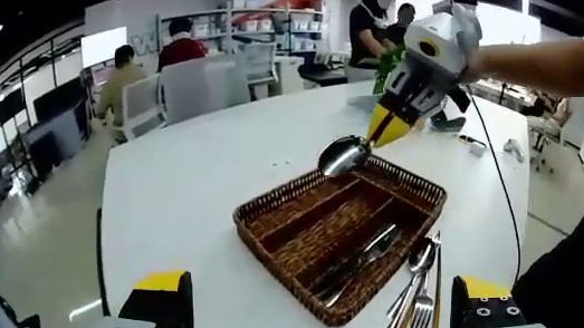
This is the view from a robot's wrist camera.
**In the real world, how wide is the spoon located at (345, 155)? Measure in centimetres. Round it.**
4cm

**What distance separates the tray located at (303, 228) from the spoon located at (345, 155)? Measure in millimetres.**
204mm

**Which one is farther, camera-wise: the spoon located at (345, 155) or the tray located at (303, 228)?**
the tray

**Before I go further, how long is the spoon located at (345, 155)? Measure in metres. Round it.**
0.06m

